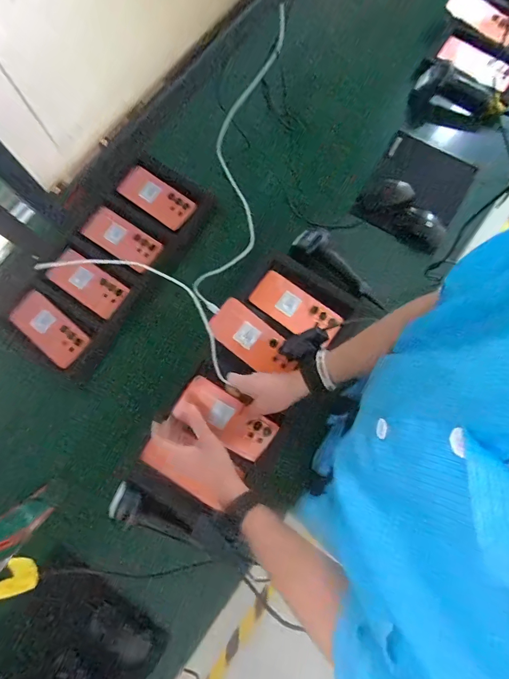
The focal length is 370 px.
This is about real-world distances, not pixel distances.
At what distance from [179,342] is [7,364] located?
1.017ft

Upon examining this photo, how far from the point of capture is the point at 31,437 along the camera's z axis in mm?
662

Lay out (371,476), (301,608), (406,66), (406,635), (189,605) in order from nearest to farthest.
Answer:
(406,635)
(371,476)
(301,608)
(189,605)
(406,66)

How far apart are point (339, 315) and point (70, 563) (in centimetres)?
64.9

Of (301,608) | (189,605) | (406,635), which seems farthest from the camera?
(189,605)

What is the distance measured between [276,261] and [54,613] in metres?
0.71

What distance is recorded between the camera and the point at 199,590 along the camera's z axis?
66.3cm

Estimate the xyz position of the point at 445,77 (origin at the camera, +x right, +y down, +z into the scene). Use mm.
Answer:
(423, -582, 813)

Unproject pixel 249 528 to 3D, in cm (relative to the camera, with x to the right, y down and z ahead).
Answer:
(-0.6, 23.0, 44.5)

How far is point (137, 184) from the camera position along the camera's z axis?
0.77 meters

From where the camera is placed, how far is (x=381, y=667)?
0.857ft

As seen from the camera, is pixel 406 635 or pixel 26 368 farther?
pixel 26 368

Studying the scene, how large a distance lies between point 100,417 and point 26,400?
0.13 metres

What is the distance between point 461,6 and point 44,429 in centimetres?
131.4

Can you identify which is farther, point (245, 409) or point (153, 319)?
point (153, 319)

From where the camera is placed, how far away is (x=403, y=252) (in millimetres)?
782

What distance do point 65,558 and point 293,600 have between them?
1.479 ft

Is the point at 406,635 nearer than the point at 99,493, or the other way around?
the point at 406,635

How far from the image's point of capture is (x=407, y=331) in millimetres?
407

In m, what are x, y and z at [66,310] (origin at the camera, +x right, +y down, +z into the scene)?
(-0.368, -0.057, 0.720)

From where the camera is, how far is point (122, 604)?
25.09 inches

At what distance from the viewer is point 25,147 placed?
0.794ft

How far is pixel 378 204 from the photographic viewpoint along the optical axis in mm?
751
